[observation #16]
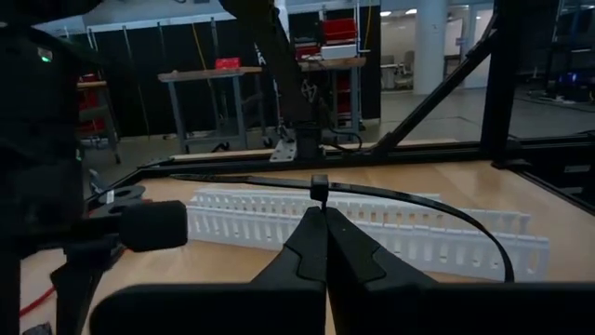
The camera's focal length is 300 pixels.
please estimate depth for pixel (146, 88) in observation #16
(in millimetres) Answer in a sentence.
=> Pixel (146, 88) in observation #16 is at a depth of 3785 mm.
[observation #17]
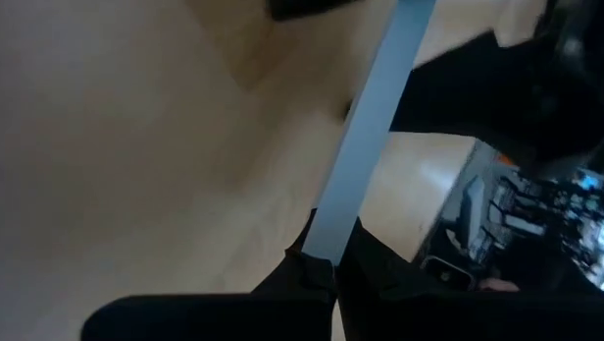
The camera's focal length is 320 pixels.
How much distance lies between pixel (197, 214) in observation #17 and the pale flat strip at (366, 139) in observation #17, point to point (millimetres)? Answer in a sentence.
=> The straight-line distance between pixel (197, 214) in observation #17 and the pale flat strip at (366, 139) in observation #17 is 61 mm.
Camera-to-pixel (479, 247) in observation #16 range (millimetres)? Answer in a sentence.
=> Pixel (479, 247) in observation #16 has a depth from the camera of 272 mm.
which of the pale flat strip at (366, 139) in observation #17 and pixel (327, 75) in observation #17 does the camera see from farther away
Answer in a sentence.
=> Between the pale flat strip at (366, 139) in observation #17 and pixel (327, 75) in observation #17, the object deeper in the scene is pixel (327, 75) in observation #17.
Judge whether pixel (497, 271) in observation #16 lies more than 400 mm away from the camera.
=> No
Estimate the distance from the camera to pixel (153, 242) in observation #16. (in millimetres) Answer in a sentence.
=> The distance from the camera to pixel (153, 242) in observation #16 is 174 mm.
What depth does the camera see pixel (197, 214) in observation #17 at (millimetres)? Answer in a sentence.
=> The range from the camera to pixel (197, 214) in observation #17 is 105 mm.
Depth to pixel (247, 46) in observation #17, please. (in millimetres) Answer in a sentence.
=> The photo places pixel (247, 46) in observation #17 at a depth of 102 mm.
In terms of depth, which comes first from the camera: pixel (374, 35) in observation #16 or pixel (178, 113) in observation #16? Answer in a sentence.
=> Of pixel (374, 35) in observation #16 and pixel (178, 113) in observation #16, the one in front from the camera's view is pixel (178, 113) in observation #16.
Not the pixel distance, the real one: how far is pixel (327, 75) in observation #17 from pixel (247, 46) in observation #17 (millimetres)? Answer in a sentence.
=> Measured in 3D, the distance from pixel (327, 75) in observation #17 to pixel (247, 46) in observation #17 is 43 mm.
